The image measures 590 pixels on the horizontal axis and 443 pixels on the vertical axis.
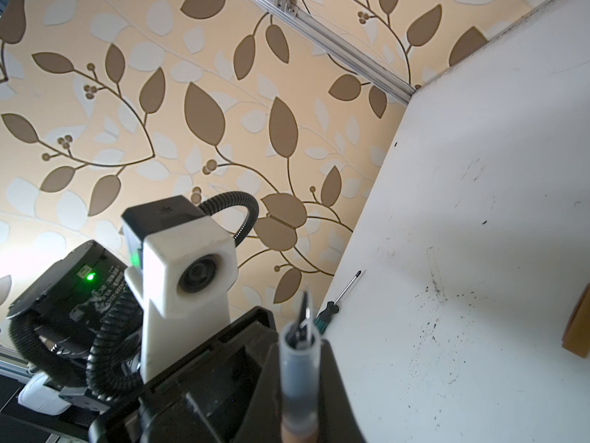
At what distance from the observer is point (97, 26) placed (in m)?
0.593

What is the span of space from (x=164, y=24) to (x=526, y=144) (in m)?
0.789

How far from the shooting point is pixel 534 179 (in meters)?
0.272

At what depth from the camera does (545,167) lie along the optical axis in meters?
0.266

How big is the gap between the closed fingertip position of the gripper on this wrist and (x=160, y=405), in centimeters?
7.1

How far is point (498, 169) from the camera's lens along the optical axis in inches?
12.62

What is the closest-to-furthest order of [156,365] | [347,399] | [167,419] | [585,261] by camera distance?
[347,399]
[167,419]
[156,365]
[585,261]

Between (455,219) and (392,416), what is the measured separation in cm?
26.0

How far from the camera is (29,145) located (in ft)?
1.916

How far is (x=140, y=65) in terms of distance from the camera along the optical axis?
615 mm

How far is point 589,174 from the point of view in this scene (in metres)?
0.226

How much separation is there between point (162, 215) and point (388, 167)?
604 millimetres

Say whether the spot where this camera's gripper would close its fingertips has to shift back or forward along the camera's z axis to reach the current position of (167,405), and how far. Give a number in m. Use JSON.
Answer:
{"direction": "forward", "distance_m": 0.019}

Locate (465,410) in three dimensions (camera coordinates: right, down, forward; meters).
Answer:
(0.167, 0.174, 0.245)

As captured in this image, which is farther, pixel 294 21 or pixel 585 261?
pixel 294 21

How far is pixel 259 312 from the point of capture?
175 millimetres

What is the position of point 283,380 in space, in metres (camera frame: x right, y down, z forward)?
(-0.003, 0.047, 0.080)

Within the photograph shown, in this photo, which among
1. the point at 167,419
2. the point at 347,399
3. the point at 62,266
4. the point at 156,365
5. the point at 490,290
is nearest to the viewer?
the point at 347,399

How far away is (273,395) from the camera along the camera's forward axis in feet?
0.223

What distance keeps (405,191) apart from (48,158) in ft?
2.696

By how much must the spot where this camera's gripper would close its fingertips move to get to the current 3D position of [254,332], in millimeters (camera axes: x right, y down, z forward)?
(-25, 16, 61)

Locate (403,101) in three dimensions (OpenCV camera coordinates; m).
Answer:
(0.323, -0.336, 0.726)

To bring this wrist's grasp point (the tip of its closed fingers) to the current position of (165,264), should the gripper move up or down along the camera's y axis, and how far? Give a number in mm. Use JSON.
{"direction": "up", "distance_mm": 34}

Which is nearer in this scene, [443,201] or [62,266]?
[62,266]

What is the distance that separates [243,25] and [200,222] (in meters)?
0.736

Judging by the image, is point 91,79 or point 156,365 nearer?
point 156,365

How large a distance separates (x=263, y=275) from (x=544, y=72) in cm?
65.4
